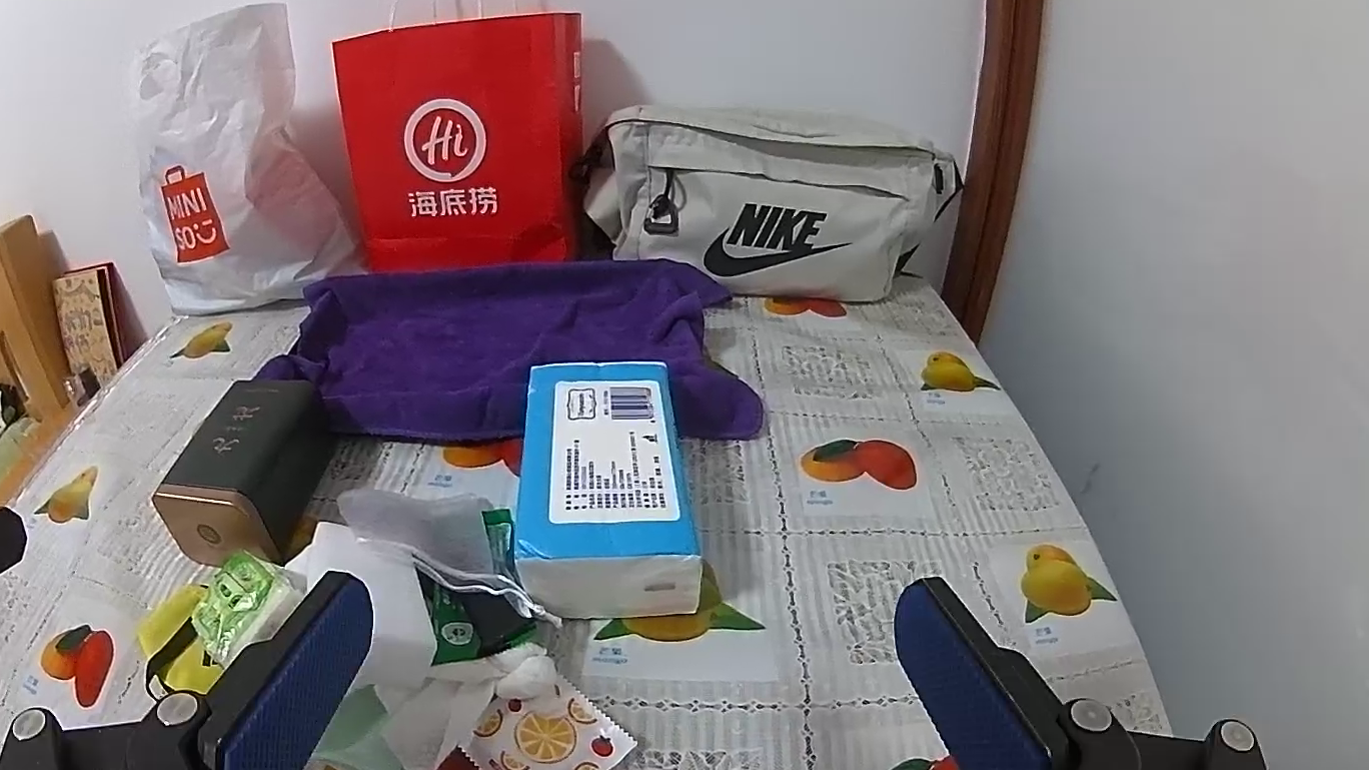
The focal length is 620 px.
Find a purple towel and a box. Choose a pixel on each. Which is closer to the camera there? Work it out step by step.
Purple towel: pixel (407, 355), depth ≈ 50.7 cm
Box: pixel (607, 541), depth ≈ 28.6 cm
Depths: 28.6 < 50.7
Closer to the camera: box
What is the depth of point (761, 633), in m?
0.304
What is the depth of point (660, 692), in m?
0.276
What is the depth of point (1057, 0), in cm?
45.2
